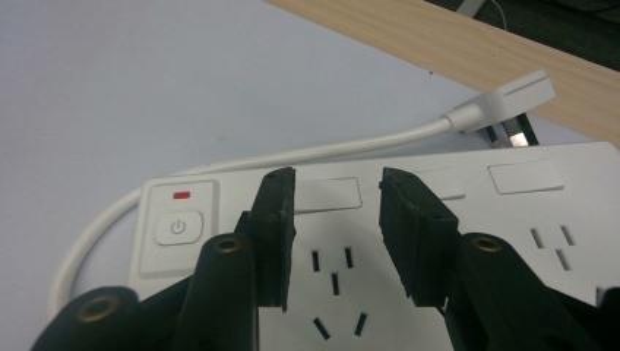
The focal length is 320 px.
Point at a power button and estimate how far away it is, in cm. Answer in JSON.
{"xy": [179, 224], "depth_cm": 12.3}
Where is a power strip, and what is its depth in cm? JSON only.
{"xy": [532, 195], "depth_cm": 13.3}
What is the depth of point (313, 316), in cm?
11.1
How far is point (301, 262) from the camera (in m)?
0.119
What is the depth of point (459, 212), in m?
0.129
